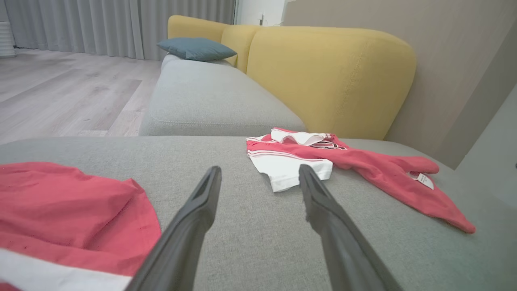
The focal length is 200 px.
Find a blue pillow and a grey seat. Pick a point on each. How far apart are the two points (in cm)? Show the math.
Blue pillow: at (198, 49), depth ≈ 148.3 cm
Grey seat: at (209, 102), depth ≈ 65.6 cm
Offset in the image plane ≈ 69.1 cm
Depth offset = 148.3 - 65.6 = 82.7 cm
Distance = √(offset in the image plane² + depth offset²) = √(69.1² + 82.7²) = 107.8 cm
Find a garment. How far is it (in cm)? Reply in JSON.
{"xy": [392, 172], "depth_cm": 34.4}
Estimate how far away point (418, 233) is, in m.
0.276
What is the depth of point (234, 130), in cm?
61.5
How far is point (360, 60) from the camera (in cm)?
59.9
